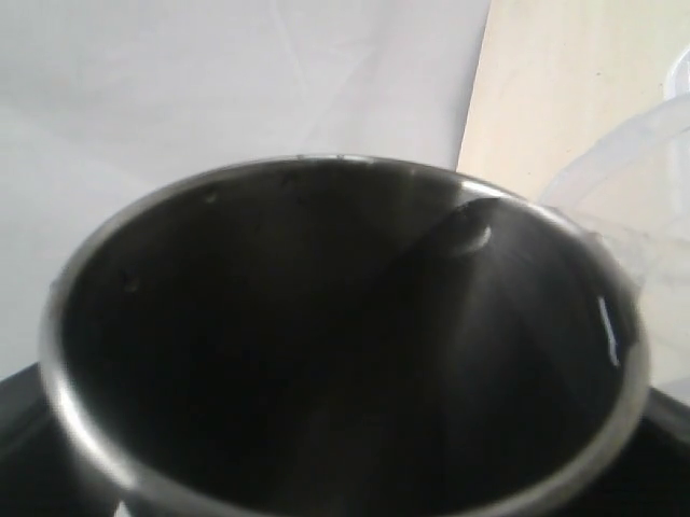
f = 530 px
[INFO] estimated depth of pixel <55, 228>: 14.6 in.
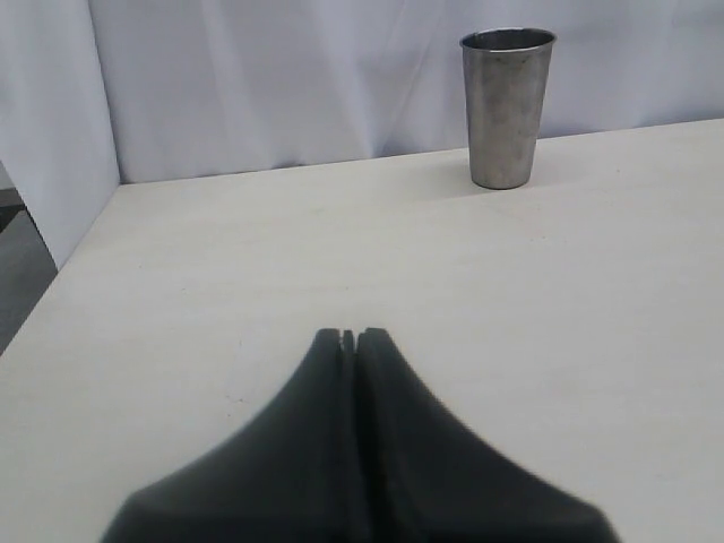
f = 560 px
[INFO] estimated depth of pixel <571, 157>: 25.0 in.
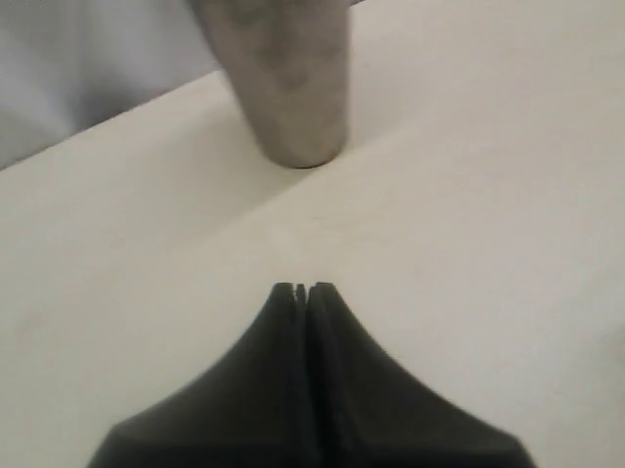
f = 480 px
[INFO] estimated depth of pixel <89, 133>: 13.8 in.
